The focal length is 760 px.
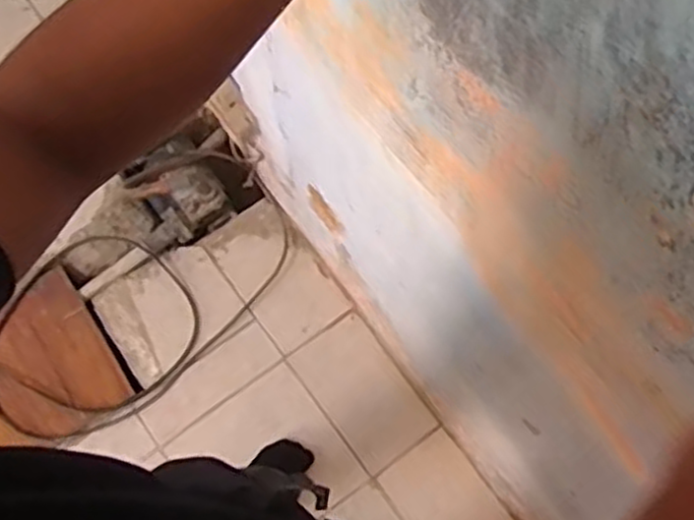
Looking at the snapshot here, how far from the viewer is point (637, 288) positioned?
475 millimetres

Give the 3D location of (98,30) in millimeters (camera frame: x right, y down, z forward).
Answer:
(-117, -108, 366)

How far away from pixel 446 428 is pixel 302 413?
0.289 m

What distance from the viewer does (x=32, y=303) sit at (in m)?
1.611

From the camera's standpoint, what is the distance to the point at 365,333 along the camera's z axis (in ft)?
5.102

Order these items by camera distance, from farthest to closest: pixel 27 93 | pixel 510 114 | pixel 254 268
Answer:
pixel 254 268 → pixel 510 114 → pixel 27 93

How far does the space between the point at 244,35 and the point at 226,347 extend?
4.098ft

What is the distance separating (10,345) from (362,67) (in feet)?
3.932

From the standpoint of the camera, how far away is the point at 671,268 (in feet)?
1.387

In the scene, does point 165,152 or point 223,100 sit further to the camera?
point 165,152

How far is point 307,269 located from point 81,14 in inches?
48.35

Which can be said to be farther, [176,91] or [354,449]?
[354,449]

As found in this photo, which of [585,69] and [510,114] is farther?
[510,114]

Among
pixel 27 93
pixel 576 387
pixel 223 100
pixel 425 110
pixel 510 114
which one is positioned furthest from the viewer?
pixel 223 100

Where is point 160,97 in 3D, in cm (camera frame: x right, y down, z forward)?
(-9.2, -8.0, 38.2)

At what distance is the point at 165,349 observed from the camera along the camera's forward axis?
156.9 centimetres

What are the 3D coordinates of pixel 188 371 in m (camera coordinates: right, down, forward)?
(-0.320, 0.225, 1.560)

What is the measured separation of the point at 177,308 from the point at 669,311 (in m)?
1.263

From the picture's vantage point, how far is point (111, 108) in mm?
382

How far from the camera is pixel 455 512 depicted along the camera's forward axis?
1.423 meters

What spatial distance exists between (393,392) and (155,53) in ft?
4.001

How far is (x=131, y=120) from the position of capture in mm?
386

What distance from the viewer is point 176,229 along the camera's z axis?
1624mm
